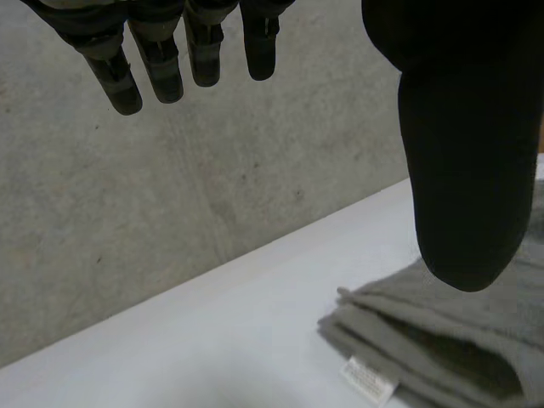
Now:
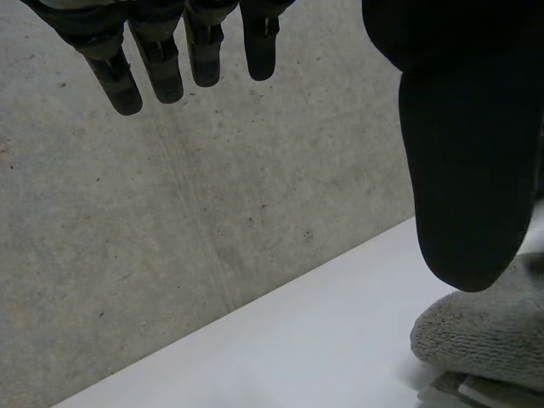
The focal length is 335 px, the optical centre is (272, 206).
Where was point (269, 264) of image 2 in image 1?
[260, 221]
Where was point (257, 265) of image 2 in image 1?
[250, 221]
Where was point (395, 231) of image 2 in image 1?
[381, 195]
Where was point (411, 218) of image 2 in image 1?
[396, 184]
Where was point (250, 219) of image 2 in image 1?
[243, 176]
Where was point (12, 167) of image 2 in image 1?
[8, 111]
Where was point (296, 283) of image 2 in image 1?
[286, 239]
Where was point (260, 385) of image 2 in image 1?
[257, 316]
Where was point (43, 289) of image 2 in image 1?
[42, 233]
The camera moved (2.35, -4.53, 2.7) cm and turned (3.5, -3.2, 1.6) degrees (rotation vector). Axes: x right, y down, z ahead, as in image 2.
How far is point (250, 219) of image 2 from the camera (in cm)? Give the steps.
In image 1: (243, 176)
Lens distortion: small
Corrected for the turn = (243, 176) rotated by (-3.5, 3.2, -1.6) degrees = (261, 197)
Shift in y = 197 - 219 = -22 px
Pixels from centre = 197 - 206 = -9 px
Depth = (focal length · move down - pixels from centre · move ahead) / shift = (335 · (-4.53) - (-9) · 2.7) / (-22) = (-1517.55 - (-24.3)) / (-22) = -1493.25 / (-22) = 67.9 cm
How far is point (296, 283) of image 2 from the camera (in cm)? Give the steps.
In image 1: (286, 239)
Lens distortion: small
Corrected for the turn = (286, 239) rotated by (-3.5, 3.2, -1.6) degrees = (306, 259)
Shift in y = 259 - 283 = -24 px
Pixels from centre = 259 - 206 = 53 px
Depth = (focal length · move down - pixels from centre · move ahead) / shift = (335 · (-4.53) - 53 · 2.7) / (-24) = (-1517.55 - 143.1) / (-24) = -1660.65 / (-24) = 69.2 cm
